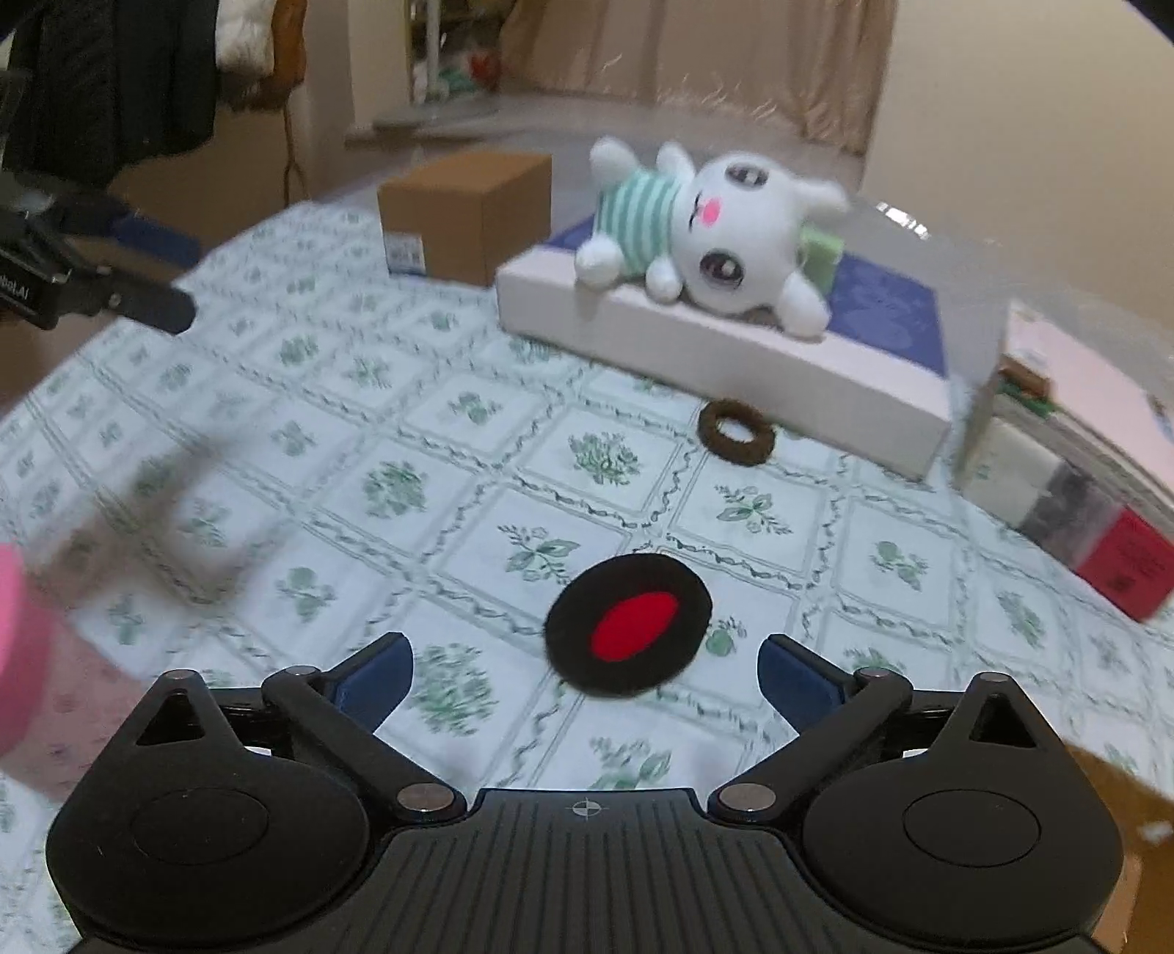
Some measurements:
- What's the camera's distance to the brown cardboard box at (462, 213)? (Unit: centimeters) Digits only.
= 44.3
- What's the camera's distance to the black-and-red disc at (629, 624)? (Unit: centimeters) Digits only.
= 25.4
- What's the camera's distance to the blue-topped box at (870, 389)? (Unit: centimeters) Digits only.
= 31.8
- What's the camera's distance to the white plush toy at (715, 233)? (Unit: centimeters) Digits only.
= 32.0
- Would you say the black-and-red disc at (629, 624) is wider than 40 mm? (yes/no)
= Yes
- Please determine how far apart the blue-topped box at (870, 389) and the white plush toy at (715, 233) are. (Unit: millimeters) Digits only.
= 143
